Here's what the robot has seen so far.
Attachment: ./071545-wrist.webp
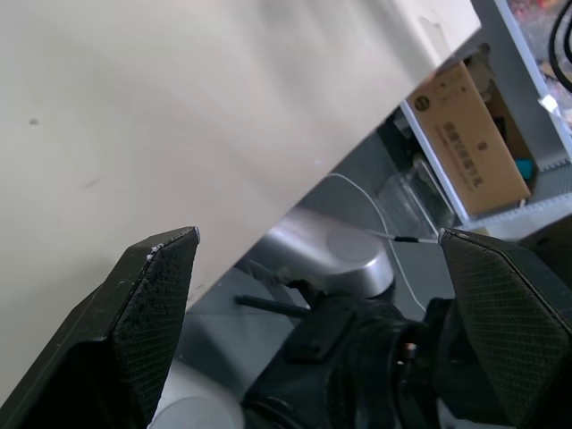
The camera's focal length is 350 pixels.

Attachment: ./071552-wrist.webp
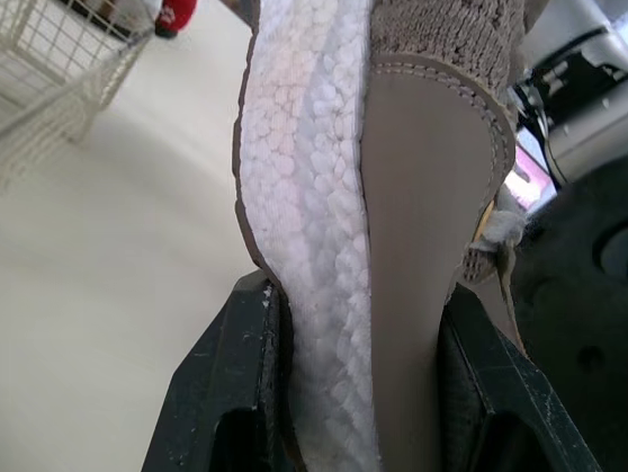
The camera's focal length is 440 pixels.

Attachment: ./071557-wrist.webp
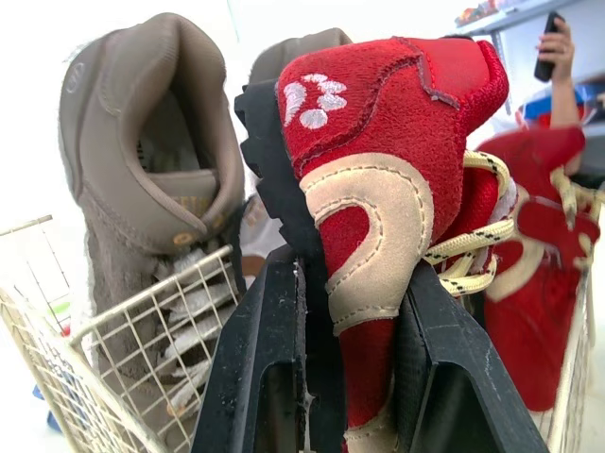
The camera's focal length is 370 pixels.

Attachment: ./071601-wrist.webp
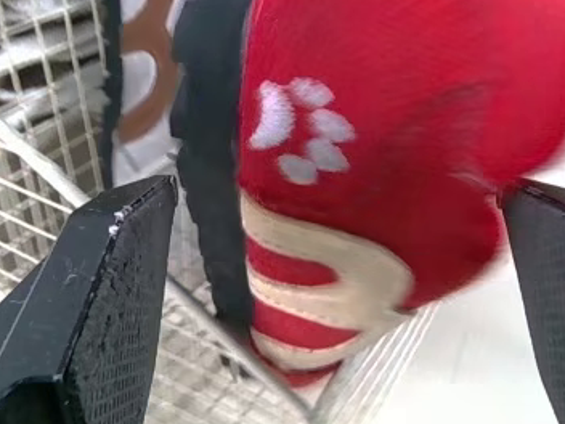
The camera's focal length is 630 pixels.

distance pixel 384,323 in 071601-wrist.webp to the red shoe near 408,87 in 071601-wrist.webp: 6 cm
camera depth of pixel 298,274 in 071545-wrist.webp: 40 cm
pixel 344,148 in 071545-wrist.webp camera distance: 22 cm
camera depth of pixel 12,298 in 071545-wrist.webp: 9 cm
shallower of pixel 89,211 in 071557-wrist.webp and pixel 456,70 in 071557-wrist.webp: Pixel 456,70 in 071557-wrist.webp
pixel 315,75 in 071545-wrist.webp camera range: 22 cm
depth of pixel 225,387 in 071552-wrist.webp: 6 cm
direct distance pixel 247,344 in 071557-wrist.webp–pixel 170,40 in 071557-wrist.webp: 14 cm
